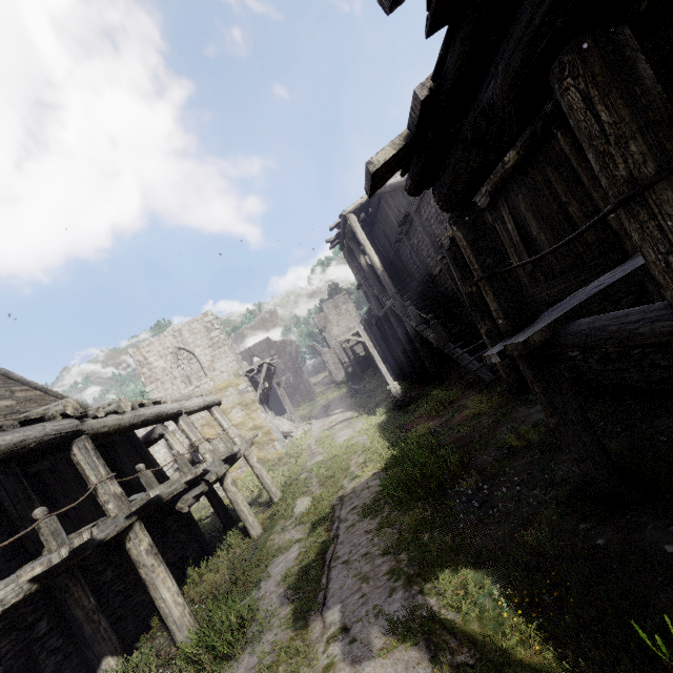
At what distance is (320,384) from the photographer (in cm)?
5684

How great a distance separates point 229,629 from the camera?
205 inches

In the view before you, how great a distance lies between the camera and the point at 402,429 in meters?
13.0

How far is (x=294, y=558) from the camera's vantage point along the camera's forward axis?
7121 millimetres

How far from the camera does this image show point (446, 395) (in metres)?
13.3

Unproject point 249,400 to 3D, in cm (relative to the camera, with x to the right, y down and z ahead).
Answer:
(-595, 437, 2309)

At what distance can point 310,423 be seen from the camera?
27.6m

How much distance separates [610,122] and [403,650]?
15.7ft

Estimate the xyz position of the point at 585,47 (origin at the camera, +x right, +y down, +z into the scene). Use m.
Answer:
(1.54, -1.78, 2.08)

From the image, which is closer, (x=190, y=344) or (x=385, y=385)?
(x=190, y=344)

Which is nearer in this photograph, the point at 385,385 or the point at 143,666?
the point at 143,666

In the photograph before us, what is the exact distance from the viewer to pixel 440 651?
3271 millimetres

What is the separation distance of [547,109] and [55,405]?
1042cm

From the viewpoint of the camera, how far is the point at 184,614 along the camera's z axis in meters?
6.55

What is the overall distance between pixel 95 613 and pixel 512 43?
11087 mm

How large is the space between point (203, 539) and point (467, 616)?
35.0 feet

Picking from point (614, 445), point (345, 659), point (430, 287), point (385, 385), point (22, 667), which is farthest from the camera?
point (385, 385)

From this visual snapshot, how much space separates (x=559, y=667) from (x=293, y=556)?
5629 millimetres

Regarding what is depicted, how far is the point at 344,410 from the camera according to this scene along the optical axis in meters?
25.2

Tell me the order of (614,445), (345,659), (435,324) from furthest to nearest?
1. (435,324)
2. (614,445)
3. (345,659)

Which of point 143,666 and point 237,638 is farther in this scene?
point 143,666

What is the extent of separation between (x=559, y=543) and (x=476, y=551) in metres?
1.08

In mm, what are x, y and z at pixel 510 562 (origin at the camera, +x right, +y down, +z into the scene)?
(1985, 2573, 3838)
